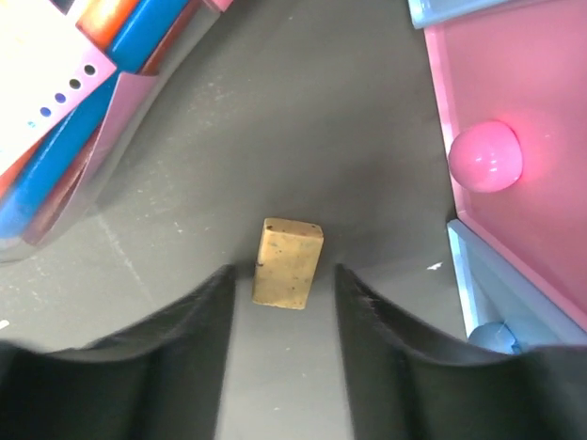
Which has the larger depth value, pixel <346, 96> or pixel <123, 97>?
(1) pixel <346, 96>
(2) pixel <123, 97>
1
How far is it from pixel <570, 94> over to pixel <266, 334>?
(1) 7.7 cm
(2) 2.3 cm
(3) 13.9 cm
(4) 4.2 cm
3
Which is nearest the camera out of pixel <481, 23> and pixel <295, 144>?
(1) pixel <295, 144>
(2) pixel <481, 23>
2
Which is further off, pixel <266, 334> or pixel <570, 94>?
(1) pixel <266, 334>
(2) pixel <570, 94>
1
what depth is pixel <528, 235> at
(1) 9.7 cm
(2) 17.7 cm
1
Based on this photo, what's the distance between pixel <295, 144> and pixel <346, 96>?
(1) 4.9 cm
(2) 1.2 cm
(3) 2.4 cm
3
